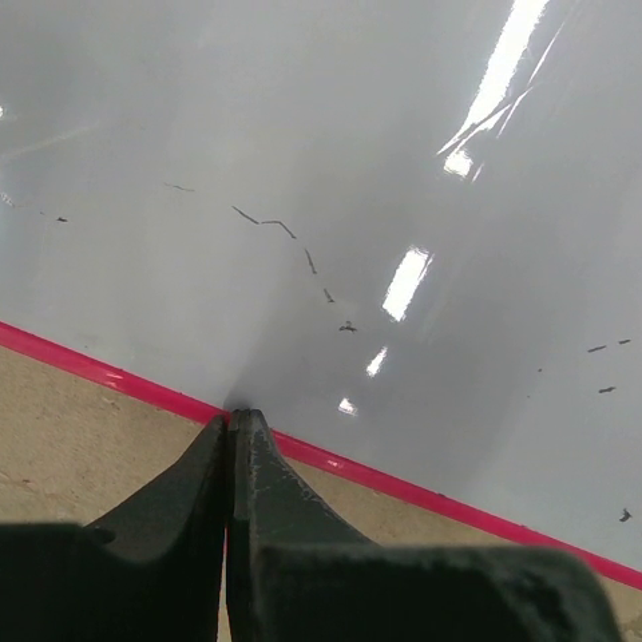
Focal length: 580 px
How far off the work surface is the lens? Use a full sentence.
The lens's height over the work surface is 0.133 meters.
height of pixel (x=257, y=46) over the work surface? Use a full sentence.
Measured up from the work surface, pixel (x=257, y=46) is at 0.000 meters.
